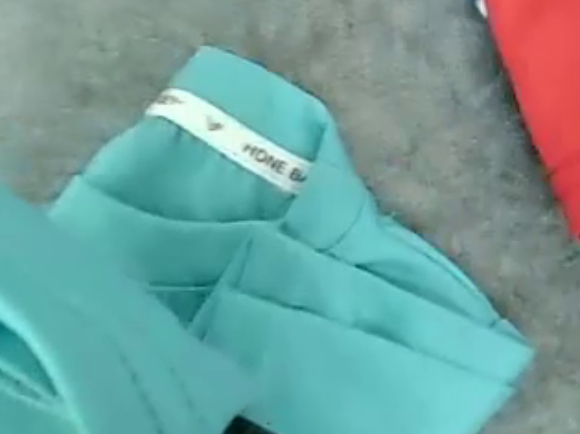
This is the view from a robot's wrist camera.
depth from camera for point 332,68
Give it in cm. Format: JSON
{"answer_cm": 24.0}
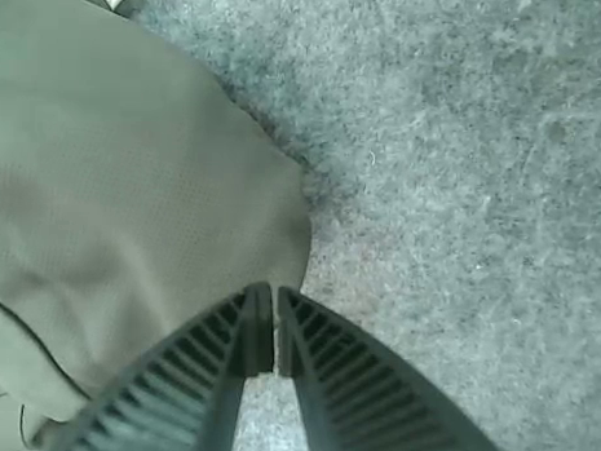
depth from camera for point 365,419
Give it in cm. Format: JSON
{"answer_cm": 9.1}
